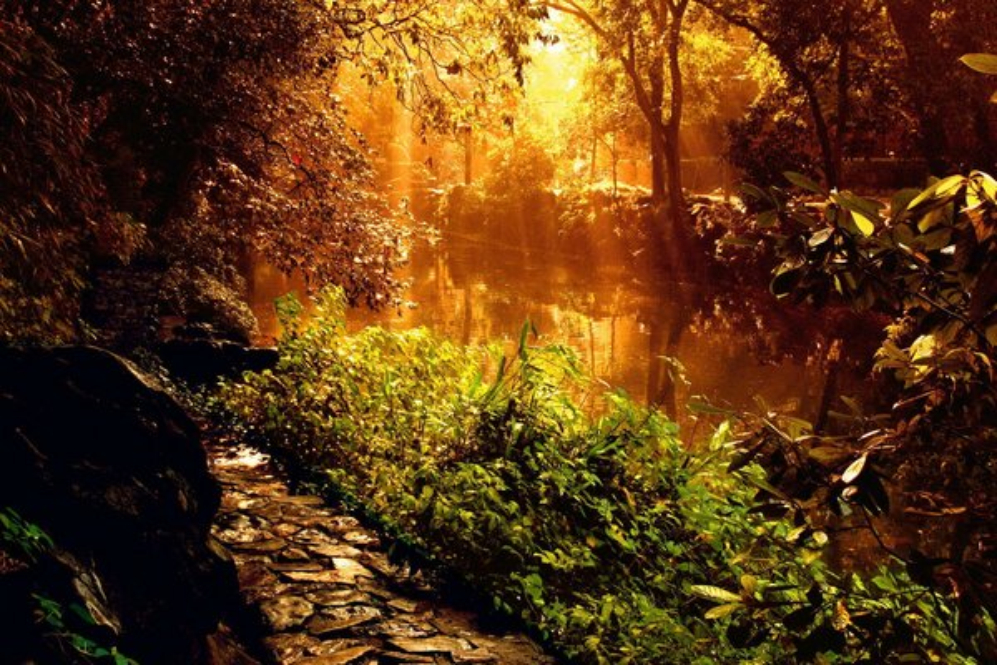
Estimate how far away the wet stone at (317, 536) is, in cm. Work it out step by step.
Endpoints: (295, 540), (335, 540)
Physical size: about 31.5 cm
Apparent size = 335 - 295 = 40 px
Focal length: about 750 px
Depth = focal length * physical size / apparent size = 750 * 31.5 / 40 = 590.6 cm
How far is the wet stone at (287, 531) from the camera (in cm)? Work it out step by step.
Endpoints: (271, 527), (298, 531)
Physical size: about 22.0 cm
Apparent size = sqrt((298 - 271)^2 + (531 - 527)^2) = 27 px
Depth = focal length * physical size / apparent size = 750 * 22.0 / 27 = 611.1 cm
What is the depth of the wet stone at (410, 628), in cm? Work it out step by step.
Endpoints: (377, 629), (435, 629)
Physical size: about 36.6 cm
Apparent size = 435 - 377 = 58 px
Depth = focal length * physical size / apparent size = 750 * 36.6 / 58 = 473.3 cm
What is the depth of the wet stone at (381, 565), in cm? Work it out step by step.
Endpoints: (364, 552), (393, 575)
Physical size: about 27.9 cm
Apparent size = sqrt((393 - 364)^2 + (575 - 552)^2) = 37 px
Depth = focal length * physical size / apparent size = 750 * 27.9 / 37 = 565.5 cm
